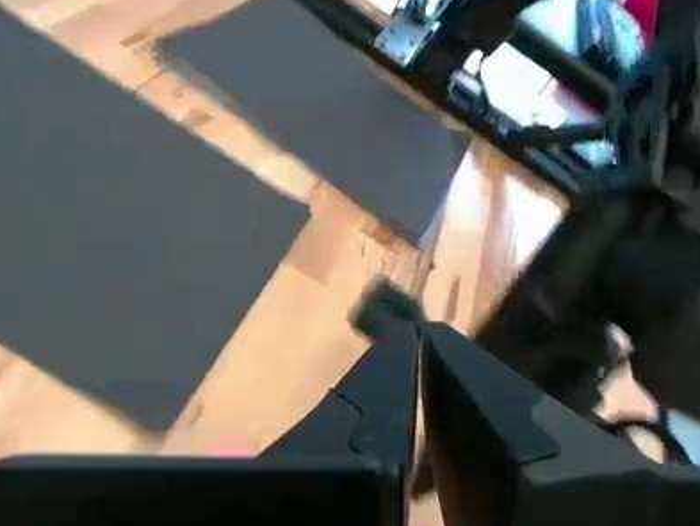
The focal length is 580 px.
Query: Which of the two, the spot at x=31, y=236 or the spot at x=638, y=170, is further from the camera? Tell me briefly.
Result: Looks like the spot at x=31, y=236.
Query: What is the depth value of the spot at x=20, y=332 in millimeters? A rough figure will do. Tell me briefly.
Result: It's roughly 320 mm from the lens.
Query: What's the depth of the spot at x=574, y=407 in this frame in millimeters? A rough figure will do. Tell me briefly.
Result: That's 259 mm.
Query: So how far away from us is the spot at x=31, y=371 in this picture in millimeters? A rough figure will do. Tell me briefly.
Result: It's roughly 311 mm from the lens.
Query: Checking: how far is the spot at x=663, y=361 from my camera right now in millimeters? A rough figure will do. Tell me briefly.
Result: Estimated at 219 mm.
Query: The spot at x=113, y=141 — depth in millimeters? A rough figure will do. Tell me briefly.
Result: Depth: 434 mm.
